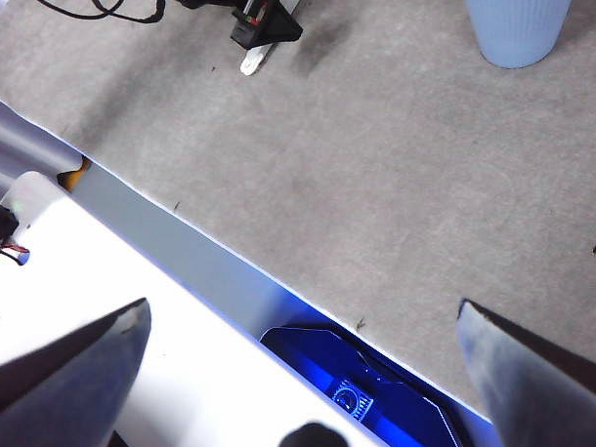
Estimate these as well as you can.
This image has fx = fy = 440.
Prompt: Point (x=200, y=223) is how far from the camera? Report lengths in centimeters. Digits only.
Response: 41.6

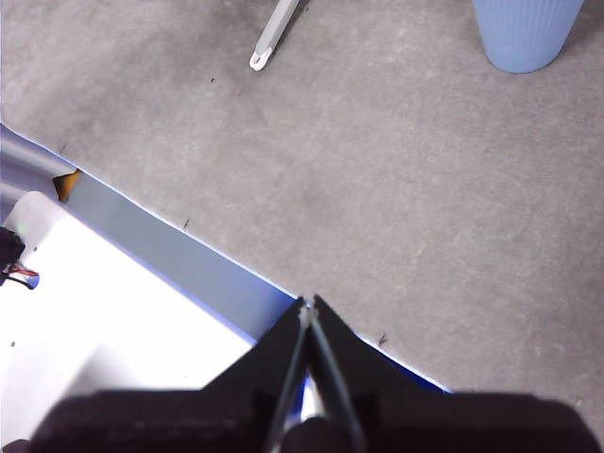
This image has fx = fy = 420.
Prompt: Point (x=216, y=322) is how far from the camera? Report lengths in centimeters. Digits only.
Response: 37.5

